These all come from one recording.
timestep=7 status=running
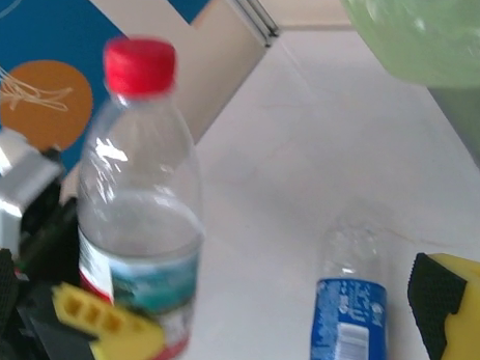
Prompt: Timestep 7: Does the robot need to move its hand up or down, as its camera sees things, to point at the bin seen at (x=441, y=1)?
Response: Up.

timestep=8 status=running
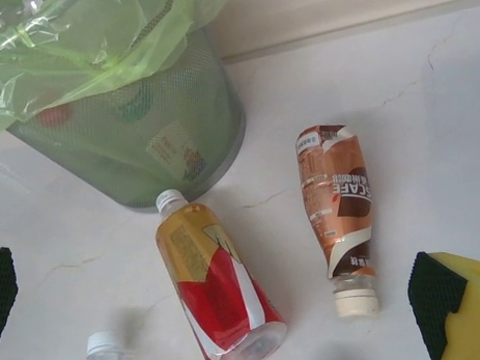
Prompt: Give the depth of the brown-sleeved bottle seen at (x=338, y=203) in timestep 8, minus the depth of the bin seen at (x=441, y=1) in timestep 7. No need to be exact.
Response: 15 cm.

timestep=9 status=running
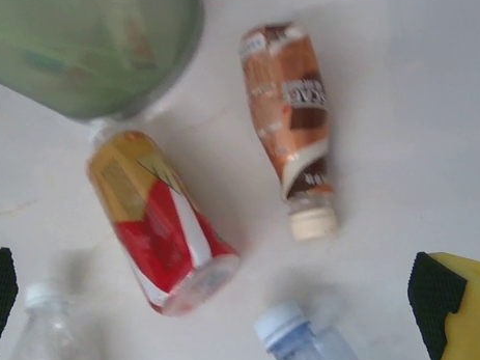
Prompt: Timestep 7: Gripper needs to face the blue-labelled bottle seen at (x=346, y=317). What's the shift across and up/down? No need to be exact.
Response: Right 12 cm; down 23 cm.

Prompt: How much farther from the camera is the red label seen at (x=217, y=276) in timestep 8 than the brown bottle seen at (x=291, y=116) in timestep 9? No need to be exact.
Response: 4 cm.

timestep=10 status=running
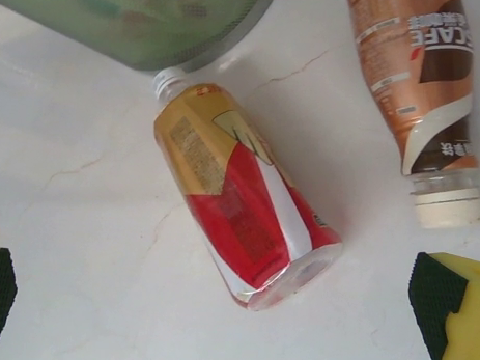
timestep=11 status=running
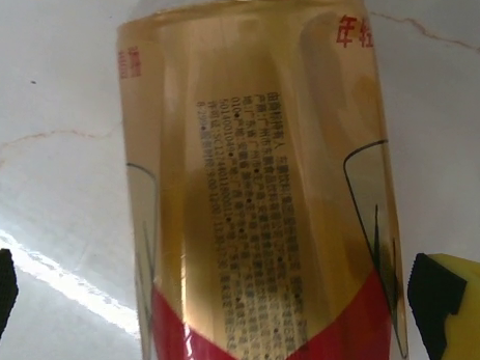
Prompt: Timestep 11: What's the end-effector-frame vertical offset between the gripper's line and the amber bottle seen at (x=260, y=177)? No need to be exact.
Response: Up 3 cm.

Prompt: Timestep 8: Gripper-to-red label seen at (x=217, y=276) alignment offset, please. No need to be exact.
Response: Right 1 cm; down 19 cm.

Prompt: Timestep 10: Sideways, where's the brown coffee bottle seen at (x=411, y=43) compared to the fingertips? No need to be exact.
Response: Right 10 cm.

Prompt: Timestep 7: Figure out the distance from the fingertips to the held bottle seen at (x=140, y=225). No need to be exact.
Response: Approximately 12 cm.

